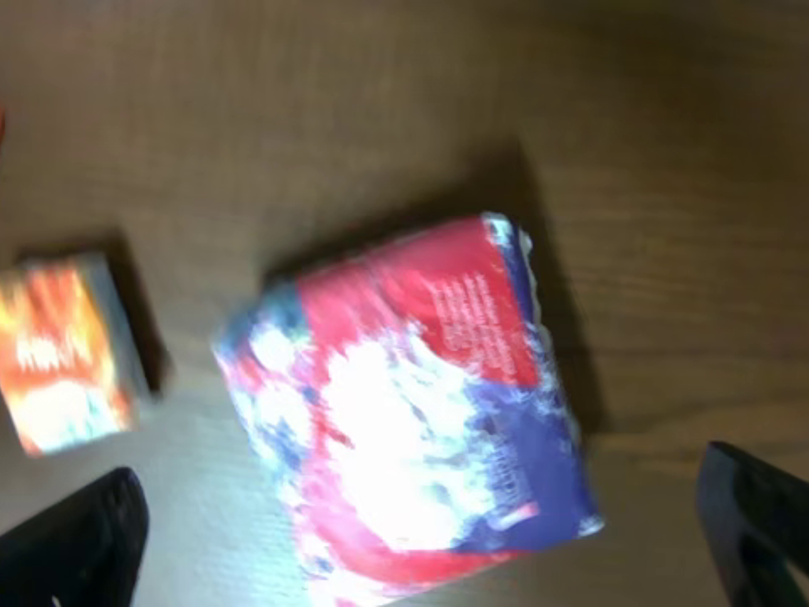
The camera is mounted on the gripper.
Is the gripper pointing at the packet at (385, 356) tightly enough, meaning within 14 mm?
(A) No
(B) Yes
A
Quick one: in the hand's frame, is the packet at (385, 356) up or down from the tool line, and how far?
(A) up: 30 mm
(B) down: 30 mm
B
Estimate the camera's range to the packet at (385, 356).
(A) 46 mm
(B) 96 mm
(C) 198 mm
C
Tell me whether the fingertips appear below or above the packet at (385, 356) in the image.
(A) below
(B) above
A
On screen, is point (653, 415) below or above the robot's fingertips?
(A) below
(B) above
B
